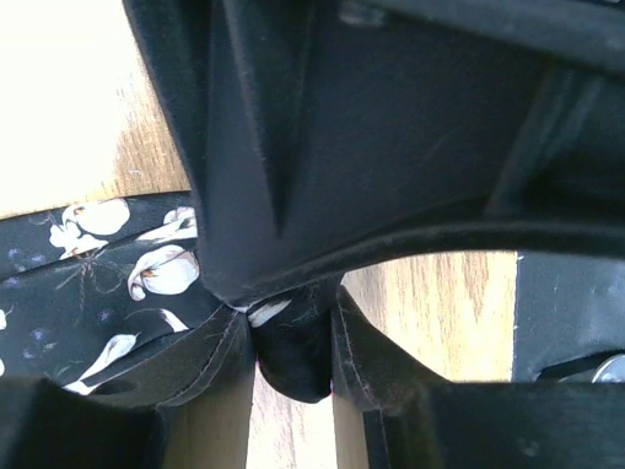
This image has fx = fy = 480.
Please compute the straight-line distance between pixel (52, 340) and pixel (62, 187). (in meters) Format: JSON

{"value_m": 0.044}

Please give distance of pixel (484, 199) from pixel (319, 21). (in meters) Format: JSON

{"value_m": 0.033}

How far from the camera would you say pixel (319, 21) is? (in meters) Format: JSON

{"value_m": 0.066}

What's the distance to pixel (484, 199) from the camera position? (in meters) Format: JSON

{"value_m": 0.056}

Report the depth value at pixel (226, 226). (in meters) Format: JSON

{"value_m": 0.102}

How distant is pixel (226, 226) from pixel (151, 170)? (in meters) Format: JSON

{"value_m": 0.048}

